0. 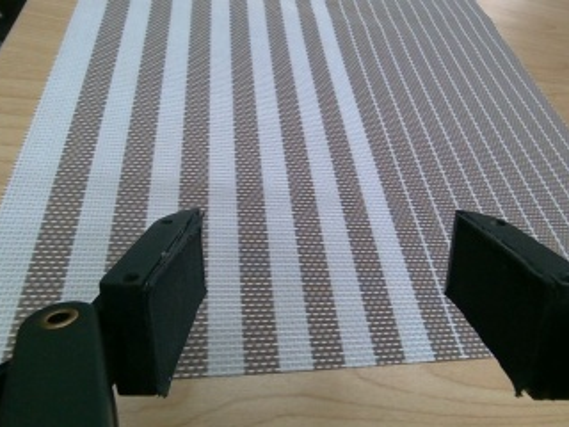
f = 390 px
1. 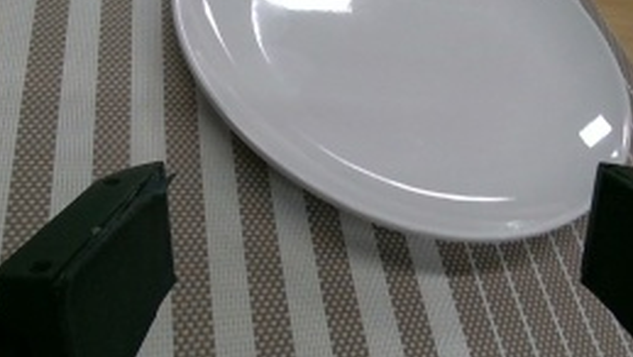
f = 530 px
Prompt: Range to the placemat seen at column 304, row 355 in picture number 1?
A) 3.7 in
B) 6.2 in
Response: B)

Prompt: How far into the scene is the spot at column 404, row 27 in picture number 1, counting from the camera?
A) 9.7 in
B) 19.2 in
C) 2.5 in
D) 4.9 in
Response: A)

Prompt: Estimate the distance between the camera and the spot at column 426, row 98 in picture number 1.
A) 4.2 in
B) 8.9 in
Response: B)

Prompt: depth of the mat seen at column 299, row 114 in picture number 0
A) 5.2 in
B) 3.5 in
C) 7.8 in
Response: C)

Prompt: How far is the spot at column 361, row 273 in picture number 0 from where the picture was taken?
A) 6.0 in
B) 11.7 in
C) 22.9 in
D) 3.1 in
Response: A)

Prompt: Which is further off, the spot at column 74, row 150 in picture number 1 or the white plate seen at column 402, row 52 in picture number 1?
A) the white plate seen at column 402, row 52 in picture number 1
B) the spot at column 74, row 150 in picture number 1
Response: A)

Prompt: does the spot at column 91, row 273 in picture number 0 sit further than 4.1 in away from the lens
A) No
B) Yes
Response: B)

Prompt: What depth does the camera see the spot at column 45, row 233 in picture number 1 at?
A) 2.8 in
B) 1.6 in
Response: A)

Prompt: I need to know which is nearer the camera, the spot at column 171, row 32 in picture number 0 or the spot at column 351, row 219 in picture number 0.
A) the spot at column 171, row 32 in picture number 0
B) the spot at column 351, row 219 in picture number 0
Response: B)

